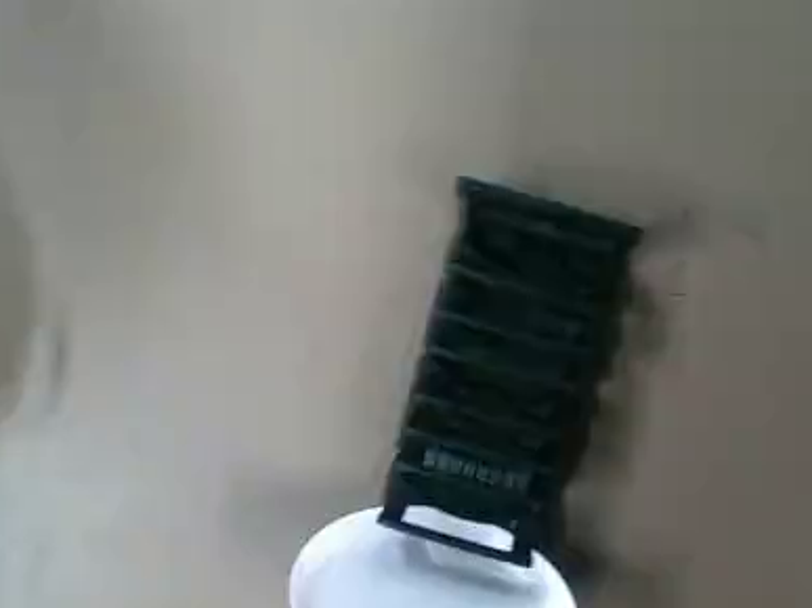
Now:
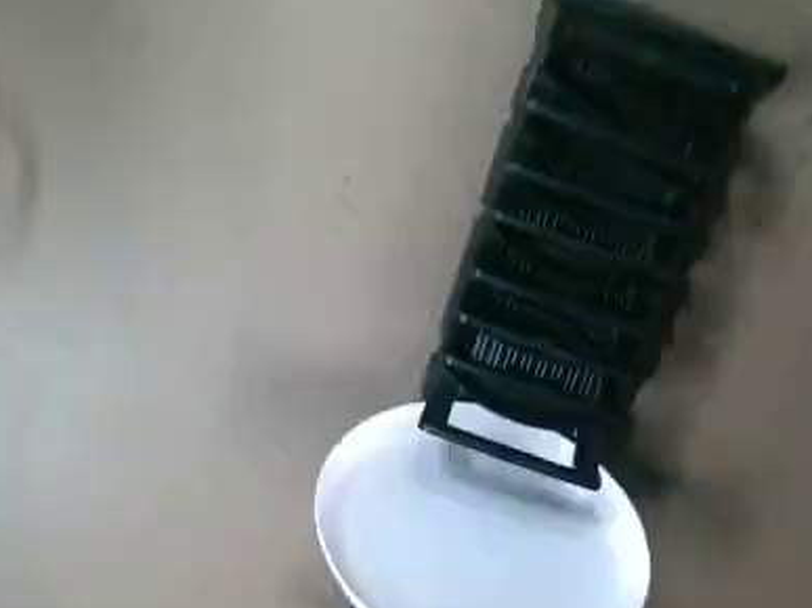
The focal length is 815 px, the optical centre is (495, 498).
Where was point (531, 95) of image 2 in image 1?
[455, 260]
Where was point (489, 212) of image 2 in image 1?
[429, 350]
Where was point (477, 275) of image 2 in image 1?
[422, 399]
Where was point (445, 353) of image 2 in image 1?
[399, 463]
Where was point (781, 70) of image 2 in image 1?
[639, 230]
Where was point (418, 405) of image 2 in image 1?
[377, 509]
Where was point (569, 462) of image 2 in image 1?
[508, 548]
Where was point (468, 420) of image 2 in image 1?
[421, 518]
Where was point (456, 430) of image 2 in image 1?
[409, 525]
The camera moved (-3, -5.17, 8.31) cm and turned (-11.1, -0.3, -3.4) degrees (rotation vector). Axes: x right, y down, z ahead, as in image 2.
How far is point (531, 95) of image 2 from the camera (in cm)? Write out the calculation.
Same point in image 1: (455, 260)
Lens distortion: small
With the camera's turn undone = (455, 260) rotated by (11.1, 0.3, 3.4) degrees = (476, 74)
Parallax in x = 476 - 531 = -55 px
Pixels from centre = 476 - 495 = -19 px
Depth = (focal length · move right - pixels from centre · move ahead) / parallax = (815 · (-3) - (-19) · 8.31) / (-55) = (-2445 - (-157.89)) / (-55) = -2287.11 / (-55) = 41.6 cm
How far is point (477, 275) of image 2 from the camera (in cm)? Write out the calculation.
Same point in image 1: (422, 399)
Lens distortion: small
With the camera's turn undone = (422, 399) rotated by (11.1, 0.3, 3.4) degrees = (434, 229)
Parallax in y = 229 - 275 = -46 px
Pixels from centre = 229 - 498 = -269 px
Depth = (focal length · move down - pixels from centre · move ahead) / parallax = (815 · (-5.17) - (-269) · 8.31) / (-46) = (-4213.55 - (-2235.39)) / (-46) = -1978.16 / (-46) = 43.0 cm
